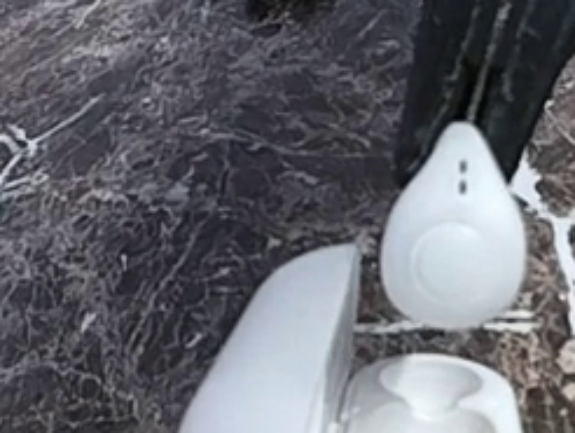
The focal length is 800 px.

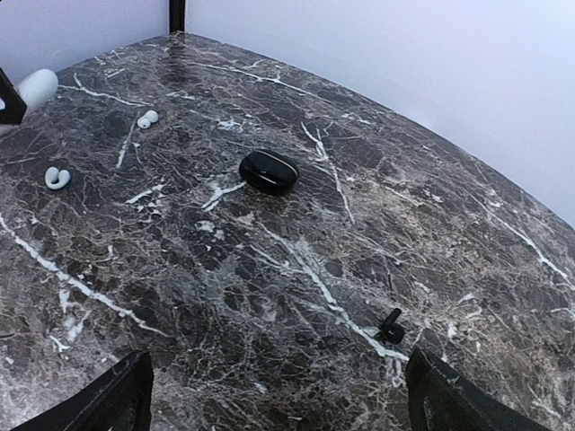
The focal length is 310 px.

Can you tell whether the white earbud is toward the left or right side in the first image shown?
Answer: Right.
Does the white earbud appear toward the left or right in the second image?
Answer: Left.
